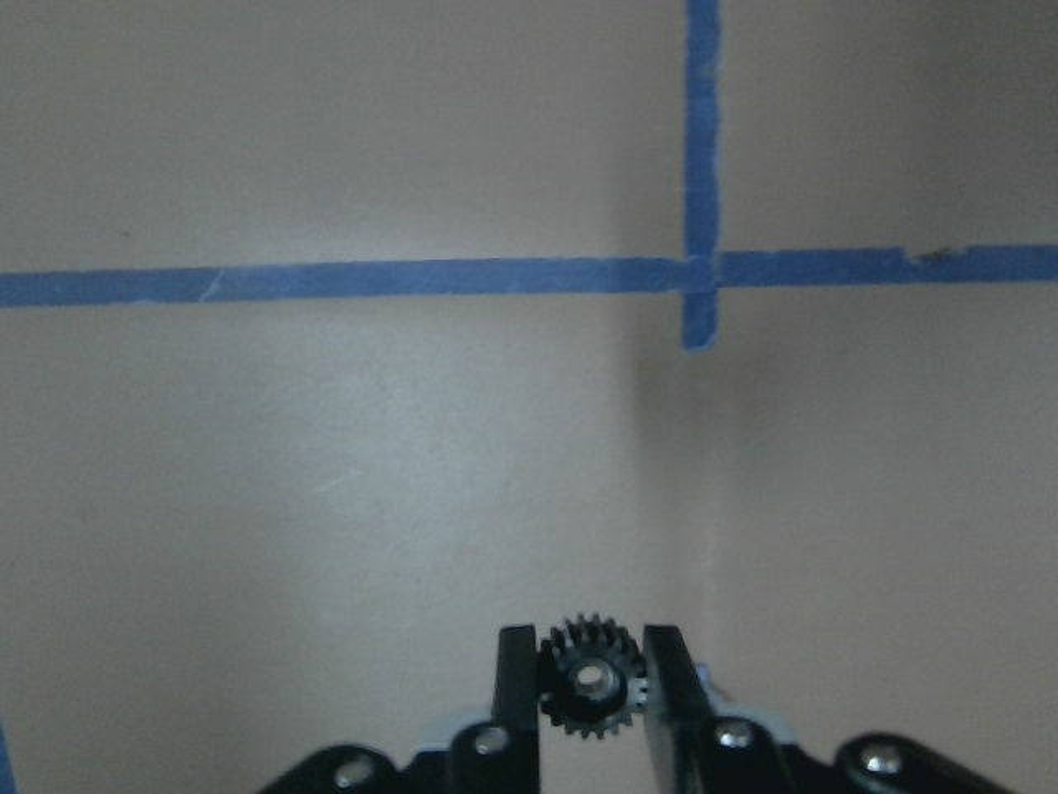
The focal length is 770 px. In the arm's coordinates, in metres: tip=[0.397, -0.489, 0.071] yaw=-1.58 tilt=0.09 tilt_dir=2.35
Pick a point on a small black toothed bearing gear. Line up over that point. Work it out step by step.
Small black toothed bearing gear: pixel (592, 669)
Spot straight below the gripper: (588, 673)
Gap right in the image ≈ 0.001 m
Gap up in the image ≈ 0.002 m
Image right, in the arm's axes = (cos(yaw), sin(yaw)) = (cos(-1.58), sin(-1.58)) = (-0.009, -1.000)
Image up, in the arm's axes = (-sin(yaw), cos(yaw)) = (1.000, -0.009)
Move = gap right × image right + gap up × image up = 0.001 × (-0.009, -1.000) + 0.002 × (1.000, -0.009) = (0.002, -0.001) m
New position = tip + move = (0.397, -0.489) + (0.002, -0.001) = (0.399, -0.490) m
Distance to move = √(0.002² + (-0.001)²) = 0.002 m
Lined up already (within 0.02 m)? 0.002 < 0.02, so yes
